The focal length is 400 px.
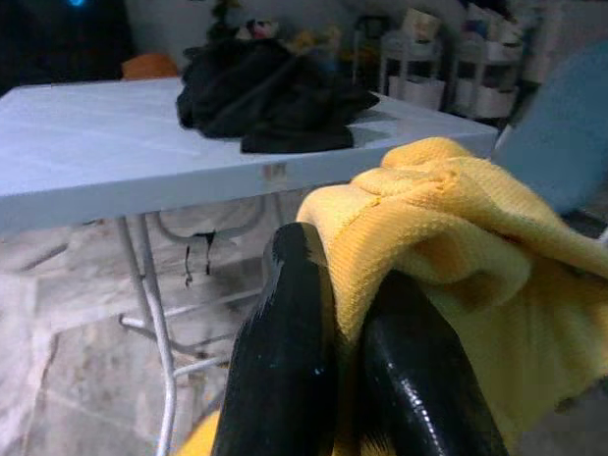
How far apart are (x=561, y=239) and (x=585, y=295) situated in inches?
0.93

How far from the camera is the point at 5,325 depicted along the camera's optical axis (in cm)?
116.3

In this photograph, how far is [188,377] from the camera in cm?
102.7

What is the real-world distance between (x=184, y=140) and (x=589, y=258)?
499 mm

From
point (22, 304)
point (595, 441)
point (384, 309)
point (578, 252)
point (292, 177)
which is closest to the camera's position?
point (384, 309)

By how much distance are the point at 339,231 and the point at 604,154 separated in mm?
1132

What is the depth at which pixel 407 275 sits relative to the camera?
0.229 feet

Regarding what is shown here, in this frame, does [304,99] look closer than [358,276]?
No

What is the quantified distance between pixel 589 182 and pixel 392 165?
1.090 m

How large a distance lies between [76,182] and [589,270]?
439 mm

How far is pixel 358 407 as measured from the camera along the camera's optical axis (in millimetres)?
61

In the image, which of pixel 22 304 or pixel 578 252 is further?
pixel 22 304

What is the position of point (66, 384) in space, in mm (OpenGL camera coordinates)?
(-608, -402, -1005)

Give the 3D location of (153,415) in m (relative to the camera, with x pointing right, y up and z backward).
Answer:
(-0.359, -0.448, -0.940)

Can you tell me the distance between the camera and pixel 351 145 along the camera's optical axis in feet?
1.654

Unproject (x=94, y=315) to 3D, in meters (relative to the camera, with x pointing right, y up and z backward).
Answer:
(-0.639, -0.268, -1.204)

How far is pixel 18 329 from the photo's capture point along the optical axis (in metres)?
1.153

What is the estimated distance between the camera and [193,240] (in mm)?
914

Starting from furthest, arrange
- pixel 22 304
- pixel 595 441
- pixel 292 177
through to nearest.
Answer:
pixel 22 304
pixel 595 441
pixel 292 177

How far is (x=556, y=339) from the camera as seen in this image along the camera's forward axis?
0.334ft

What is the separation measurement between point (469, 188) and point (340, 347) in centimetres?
3.5

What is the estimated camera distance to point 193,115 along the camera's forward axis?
1.730 feet
